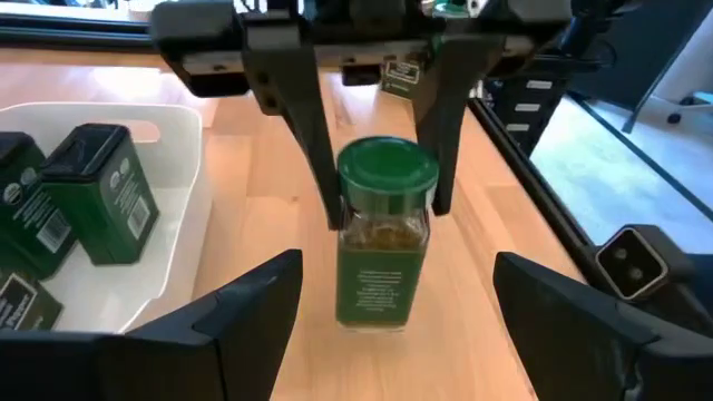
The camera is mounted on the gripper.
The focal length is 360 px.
Prompt: the green-lidded spice jar at pixel [387, 167] how wide
1) 3 cm 2) 9 cm 3) 4 cm 4) 6 cm
Response: 3

Prompt: hey which is further back, the green-lidded spice jar at pixel [387, 167] or the white rectangular tray at pixel [115, 296]
1) the white rectangular tray 2) the green-lidded spice jar
Response: 1

